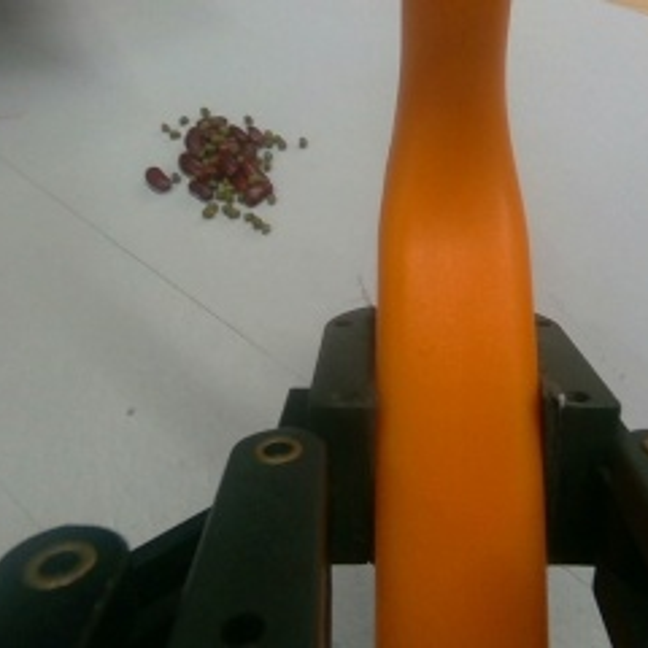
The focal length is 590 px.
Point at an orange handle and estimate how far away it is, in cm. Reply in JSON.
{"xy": [460, 535], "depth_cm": 7.4}
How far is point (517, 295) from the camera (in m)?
0.087
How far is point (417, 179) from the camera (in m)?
0.094
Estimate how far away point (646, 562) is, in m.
0.061
